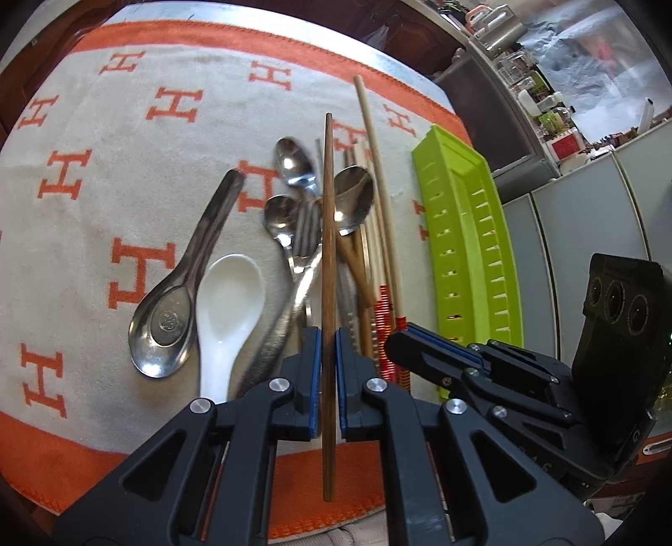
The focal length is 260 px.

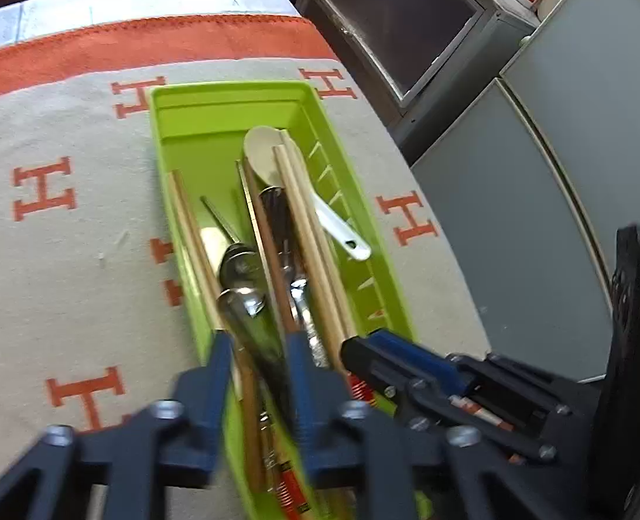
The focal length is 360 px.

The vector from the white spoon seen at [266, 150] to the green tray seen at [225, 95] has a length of 50 millimeters.
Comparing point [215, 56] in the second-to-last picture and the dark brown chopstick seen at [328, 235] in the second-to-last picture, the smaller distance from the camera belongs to the dark brown chopstick seen at [328, 235] in the second-to-last picture.
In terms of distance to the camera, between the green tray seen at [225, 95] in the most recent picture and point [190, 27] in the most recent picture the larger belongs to point [190, 27] in the most recent picture.
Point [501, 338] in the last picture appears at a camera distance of 653 millimeters.
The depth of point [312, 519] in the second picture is 177 millimeters.
